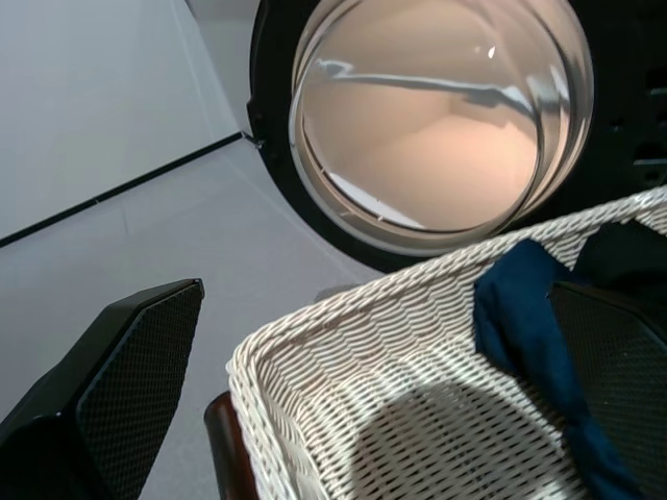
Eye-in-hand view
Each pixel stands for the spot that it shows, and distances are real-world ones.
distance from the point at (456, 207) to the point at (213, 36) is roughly 1321 millimetres
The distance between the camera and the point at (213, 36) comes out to 1390 millimetres.
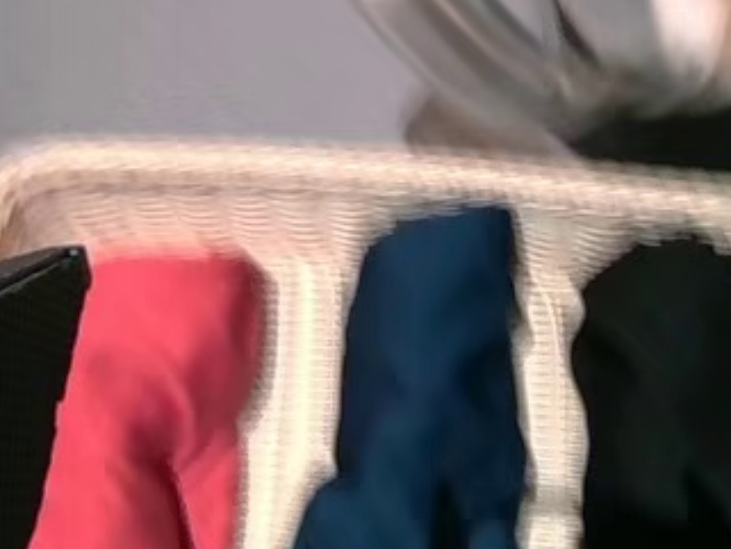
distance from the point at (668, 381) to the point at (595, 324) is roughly 41 millimetres
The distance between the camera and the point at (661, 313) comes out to 393 millimetres.
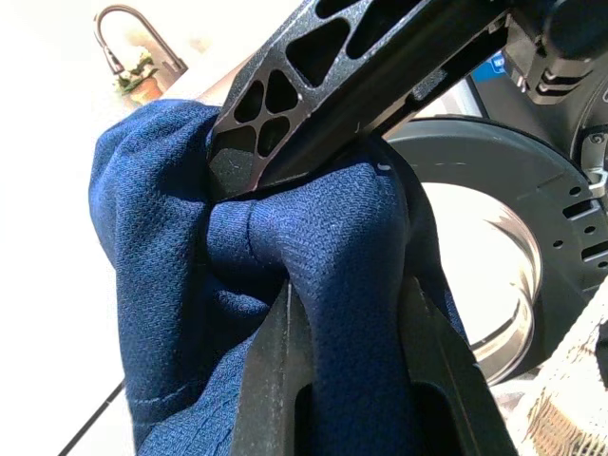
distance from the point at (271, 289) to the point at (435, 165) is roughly 307 millimetres
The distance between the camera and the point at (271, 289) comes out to 97 millimetres.
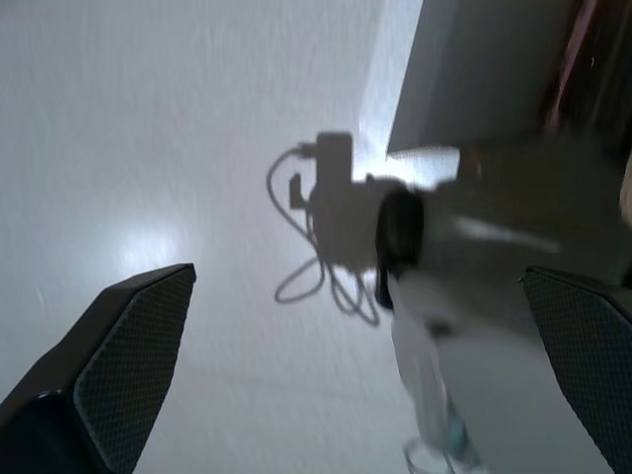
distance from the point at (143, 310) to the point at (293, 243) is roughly 550 millimetres
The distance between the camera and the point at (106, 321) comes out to 72 millimetres.
